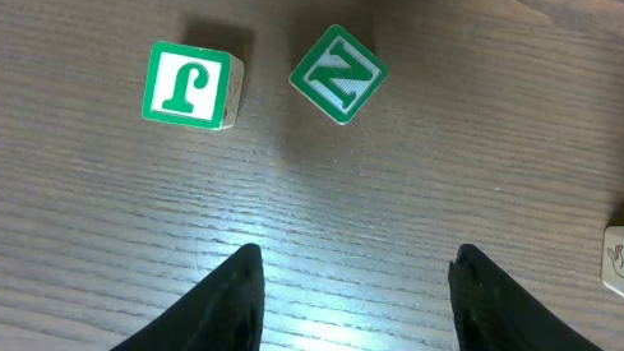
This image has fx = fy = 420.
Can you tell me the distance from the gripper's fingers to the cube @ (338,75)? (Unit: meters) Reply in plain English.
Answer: The Euclidean distance from the gripper fingertips to the cube @ (338,75) is 0.084m.
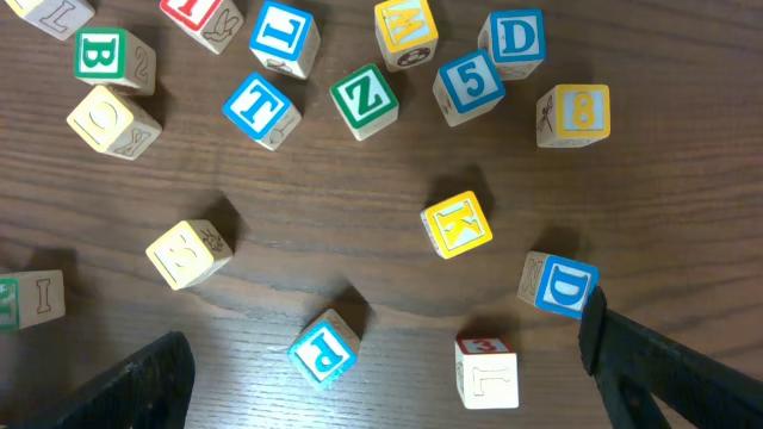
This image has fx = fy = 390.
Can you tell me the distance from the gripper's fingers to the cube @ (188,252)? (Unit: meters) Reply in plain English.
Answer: The Euclidean distance from the gripper fingertips to the cube @ (188,252) is 0.165m.
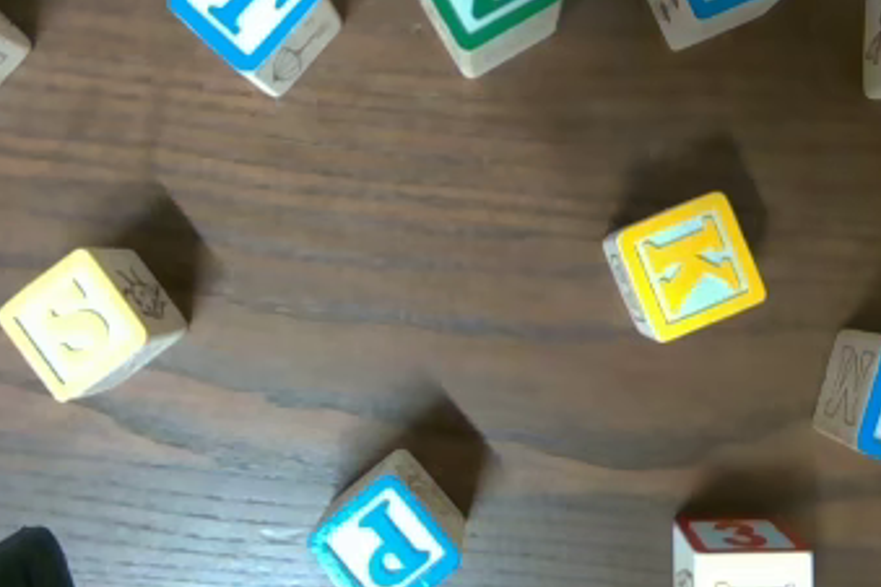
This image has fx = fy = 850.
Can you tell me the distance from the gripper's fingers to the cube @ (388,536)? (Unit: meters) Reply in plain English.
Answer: The Euclidean distance from the gripper fingertips to the cube @ (388,536) is 0.126m.
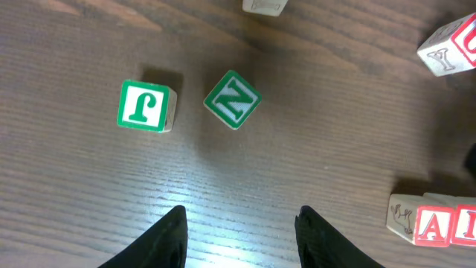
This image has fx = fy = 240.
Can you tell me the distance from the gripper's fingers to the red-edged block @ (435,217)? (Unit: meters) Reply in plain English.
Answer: The Euclidean distance from the gripper fingertips to the red-edged block @ (435,217) is 0.170m.
